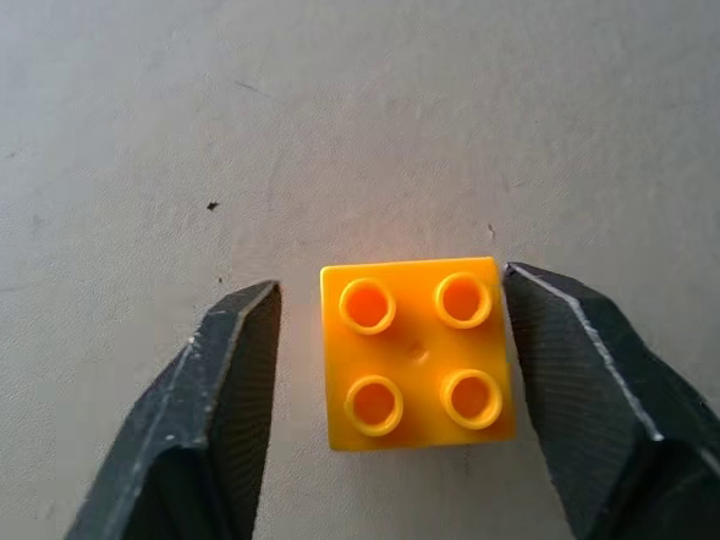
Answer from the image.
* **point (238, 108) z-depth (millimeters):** 134
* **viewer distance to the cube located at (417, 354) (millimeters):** 91
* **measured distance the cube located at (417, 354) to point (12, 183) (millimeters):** 128
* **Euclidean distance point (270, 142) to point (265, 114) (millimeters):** 9
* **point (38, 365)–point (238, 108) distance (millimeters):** 88
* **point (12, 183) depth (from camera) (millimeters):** 137
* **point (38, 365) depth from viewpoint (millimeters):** 124
